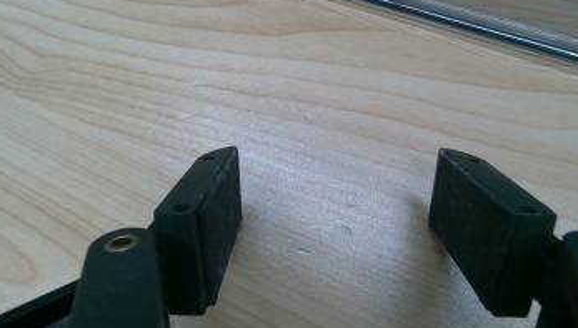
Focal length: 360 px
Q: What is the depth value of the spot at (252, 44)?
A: Maybe 14.2 centimeters.
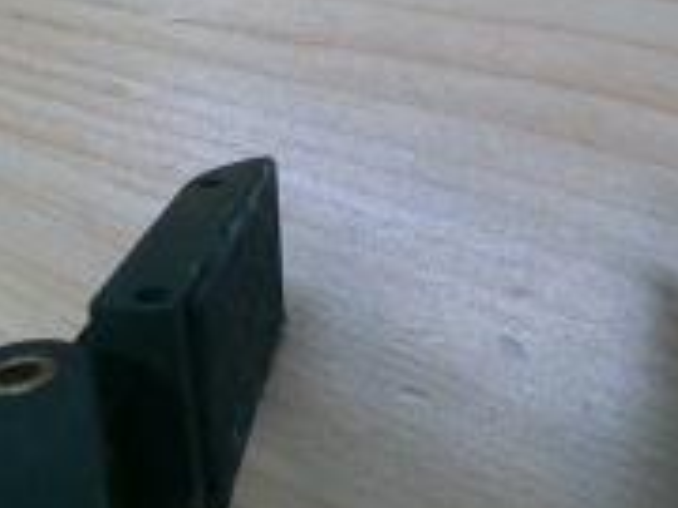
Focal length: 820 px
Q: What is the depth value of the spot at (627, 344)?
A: Maybe 10.2 centimeters.
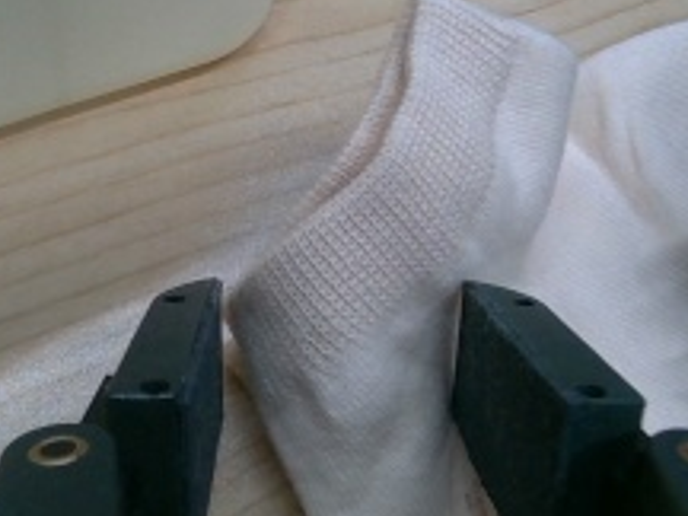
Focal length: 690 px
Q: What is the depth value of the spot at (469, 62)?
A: Maybe 9.7 centimeters.
